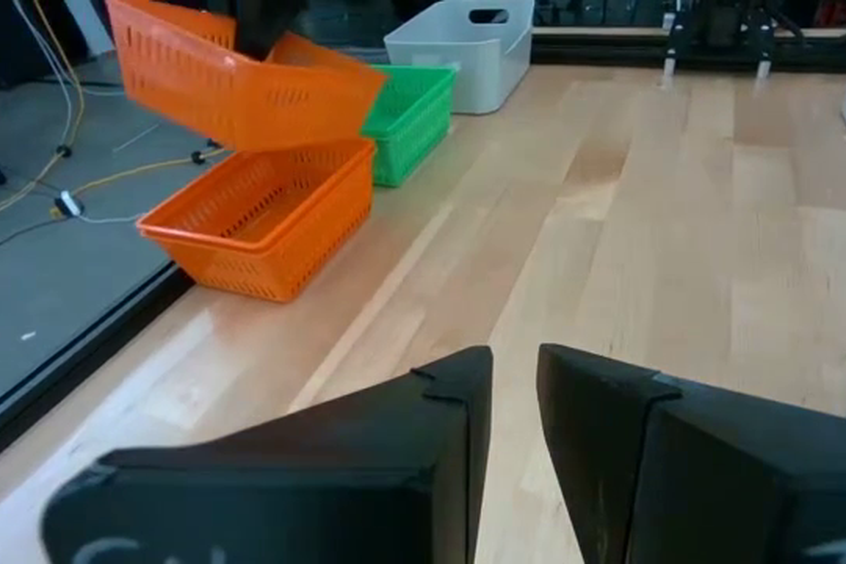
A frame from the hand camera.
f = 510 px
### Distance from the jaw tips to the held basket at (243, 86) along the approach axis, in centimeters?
22.8 centimeters

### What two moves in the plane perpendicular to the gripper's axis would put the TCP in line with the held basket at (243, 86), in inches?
Left: 5.7 inches, then up: 2.5 inches

